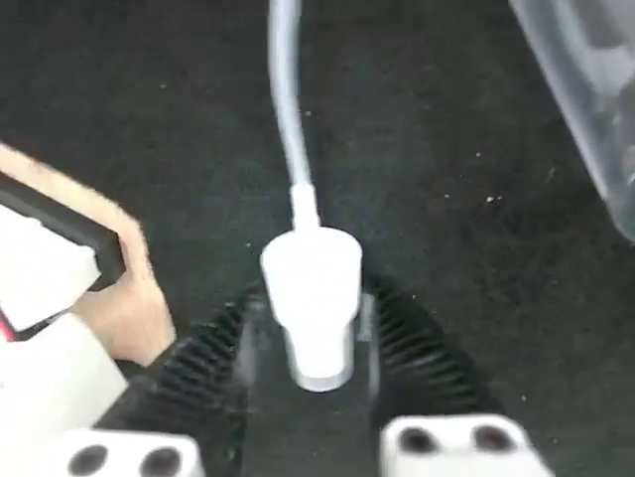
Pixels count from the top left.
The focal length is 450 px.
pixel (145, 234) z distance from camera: 125 mm
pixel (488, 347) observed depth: 134 mm
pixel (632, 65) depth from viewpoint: 92 mm
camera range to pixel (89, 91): 107 mm
